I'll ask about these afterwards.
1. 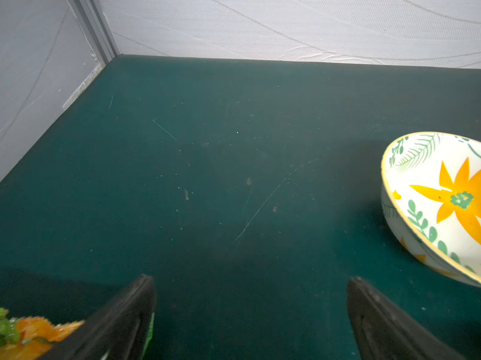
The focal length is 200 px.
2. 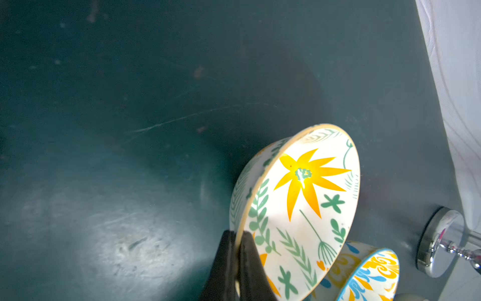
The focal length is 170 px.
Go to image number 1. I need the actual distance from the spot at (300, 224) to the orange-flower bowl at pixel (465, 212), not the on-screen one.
Roughly 14.1 centimeters.
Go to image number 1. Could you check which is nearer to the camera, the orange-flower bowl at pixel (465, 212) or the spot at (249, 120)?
The orange-flower bowl at pixel (465, 212).
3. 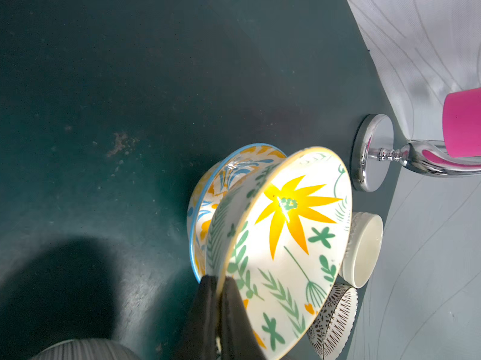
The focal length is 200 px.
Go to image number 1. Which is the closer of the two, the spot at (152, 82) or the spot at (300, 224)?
The spot at (300, 224).
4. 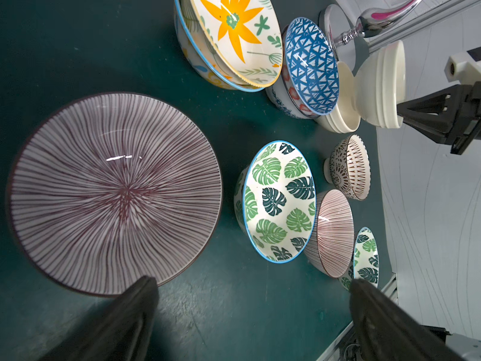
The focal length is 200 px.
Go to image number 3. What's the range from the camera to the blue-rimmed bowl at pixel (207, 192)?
Roughly 14.9 centimeters.
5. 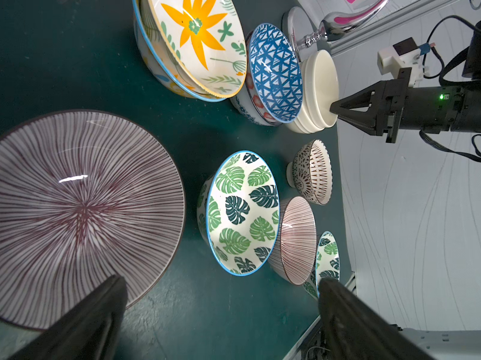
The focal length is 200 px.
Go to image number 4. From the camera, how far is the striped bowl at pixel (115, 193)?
Roughly 15.5 centimeters.
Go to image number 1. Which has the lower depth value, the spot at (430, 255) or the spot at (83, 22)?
The spot at (430, 255).
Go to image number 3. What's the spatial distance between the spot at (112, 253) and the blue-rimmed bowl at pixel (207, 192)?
Roughly 8.6 centimeters.
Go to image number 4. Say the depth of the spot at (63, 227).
Roughly 12.6 centimeters.
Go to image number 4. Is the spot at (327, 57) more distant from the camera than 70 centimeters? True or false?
False.
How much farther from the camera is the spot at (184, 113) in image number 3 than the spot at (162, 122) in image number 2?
4.8 centimeters.
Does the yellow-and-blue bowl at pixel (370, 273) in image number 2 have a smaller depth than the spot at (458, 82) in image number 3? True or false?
True.
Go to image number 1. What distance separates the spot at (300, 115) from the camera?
Roughly 26.5 centimeters.
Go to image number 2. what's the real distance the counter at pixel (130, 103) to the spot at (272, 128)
Roughly 11.2 centimeters.
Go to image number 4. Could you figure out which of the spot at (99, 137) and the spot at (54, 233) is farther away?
The spot at (99, 137).
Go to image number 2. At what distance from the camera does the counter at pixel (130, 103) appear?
Roughly 10.9 centimeters.
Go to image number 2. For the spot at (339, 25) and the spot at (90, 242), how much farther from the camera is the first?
Roughly 5.5 centimeters.
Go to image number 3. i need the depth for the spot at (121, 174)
Roughly 14.1 centimeters.
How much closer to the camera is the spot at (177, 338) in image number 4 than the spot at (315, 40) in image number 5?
27.4 centimeters.
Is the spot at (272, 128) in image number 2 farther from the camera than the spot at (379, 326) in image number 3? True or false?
False.
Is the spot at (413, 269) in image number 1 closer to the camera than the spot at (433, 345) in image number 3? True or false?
True.
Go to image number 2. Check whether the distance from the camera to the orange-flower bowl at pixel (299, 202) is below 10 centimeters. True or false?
False.
